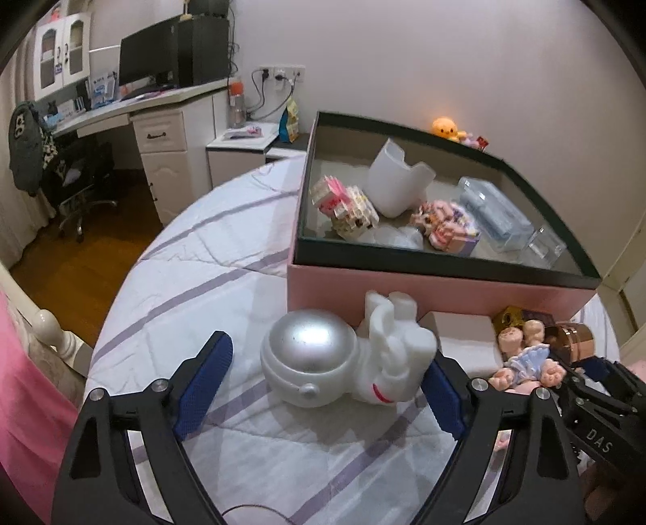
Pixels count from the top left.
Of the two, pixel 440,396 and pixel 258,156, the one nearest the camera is pixel 440,396.
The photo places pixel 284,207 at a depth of 206 mm.
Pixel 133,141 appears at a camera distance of 1346 mm.
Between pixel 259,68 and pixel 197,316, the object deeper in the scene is pixel 259,68.
